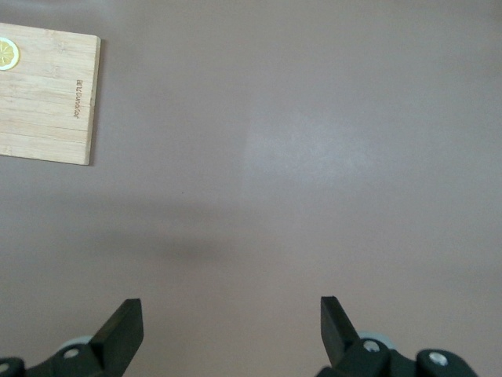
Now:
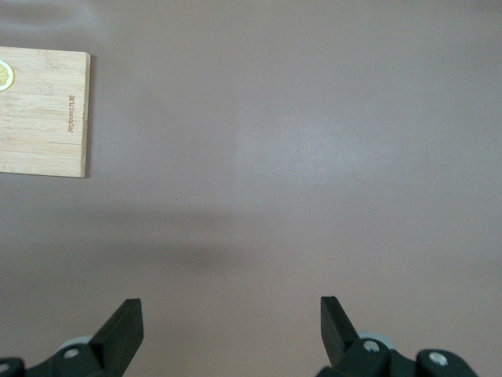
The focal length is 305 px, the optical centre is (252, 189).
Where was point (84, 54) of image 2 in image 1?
[94, 38]
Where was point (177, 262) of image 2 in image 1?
[180, 256]
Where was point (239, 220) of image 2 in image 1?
[245, 217]
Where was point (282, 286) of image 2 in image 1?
[285, 285]
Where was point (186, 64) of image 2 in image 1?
[199, 55]
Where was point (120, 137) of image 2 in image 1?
[127, 126]
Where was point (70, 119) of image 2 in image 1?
[76, 104]
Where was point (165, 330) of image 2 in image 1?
[163, 324]
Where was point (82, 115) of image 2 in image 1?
[90, 100]
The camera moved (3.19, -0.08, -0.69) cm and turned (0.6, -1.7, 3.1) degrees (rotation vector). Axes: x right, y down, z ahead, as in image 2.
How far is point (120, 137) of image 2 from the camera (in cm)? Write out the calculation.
In image 1: (127, 126)
Lens distortion: small
With the camera's turn undone = (127, 126) rotated by (-0.6, 1.7, -3.1) degrees = (135, 137)
Parallax in x = 135 - 120 = 15 px
Pixels from centre = 135 - 252 = -117 px
Depth = (focal length * move right - pixels from centre * move ahead) / parallax = (305 * 3.19 - (-117) * (-0.69)) / 15 = (972.95 - 80.73) / 15 = 892.22 / 15 = 59.5 cm
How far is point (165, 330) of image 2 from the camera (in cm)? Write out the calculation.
In image 1: (163, 324)
Lens distortion: small
With the camera's turn undone = (163, 324) rotated by (-0.6, 1.7, -3.1) degrees = (180, 331)
Parallax in x = 180 - 165 = 15 px
Pixels from centre = 180 - 252 = -72 px
Depth = (focal length * move right - pixels from centre * move ahead) / parallax = (305 * 3.19 - (-72) * (-0.69)) / 15 = (972.95 - 49.68) / 15 = 923.27 / 15 = 61.6 cm
